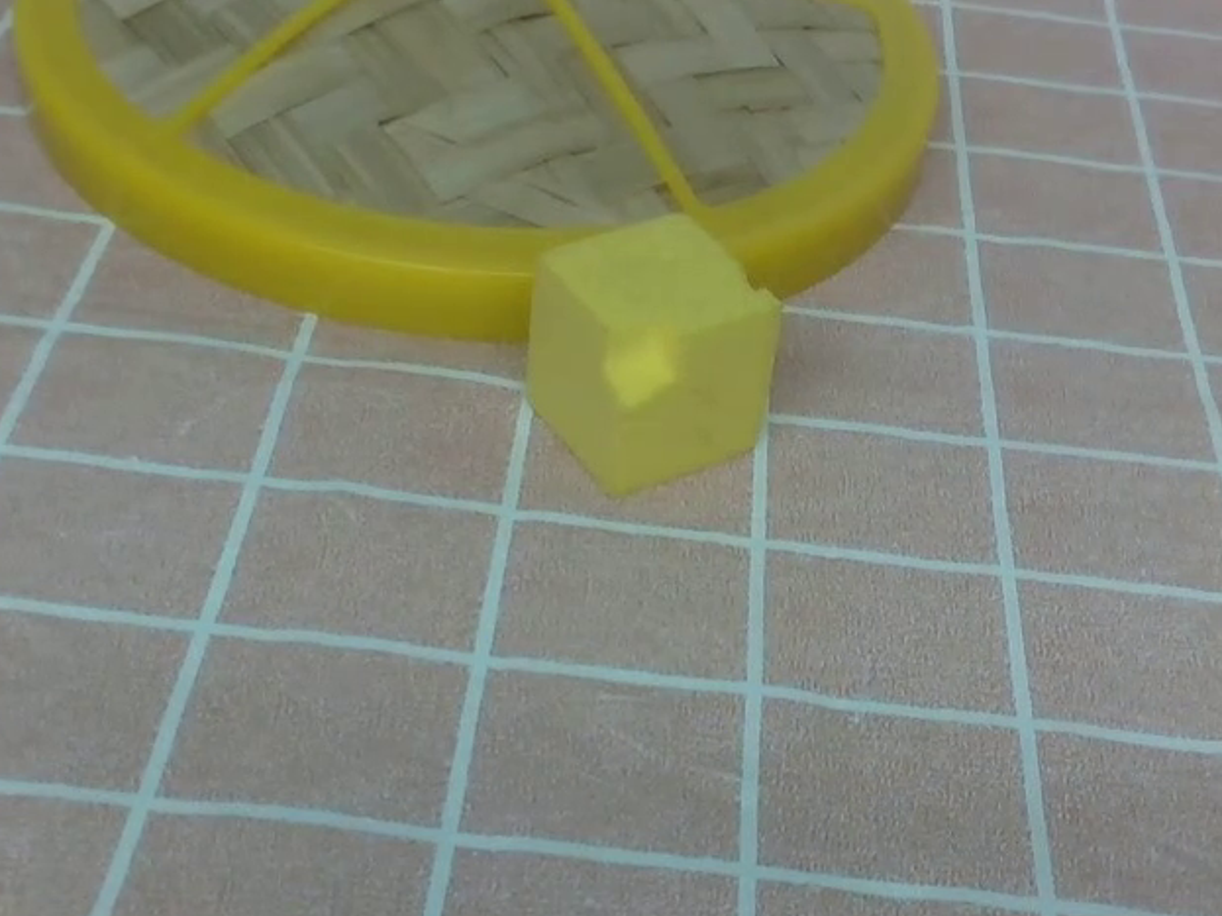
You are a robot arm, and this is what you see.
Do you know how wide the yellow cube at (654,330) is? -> 5.6 cm
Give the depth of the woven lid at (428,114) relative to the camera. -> 42.1 cm
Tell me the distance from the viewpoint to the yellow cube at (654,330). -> 34.7 cm
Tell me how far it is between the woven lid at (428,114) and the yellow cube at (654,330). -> 11.1 cm
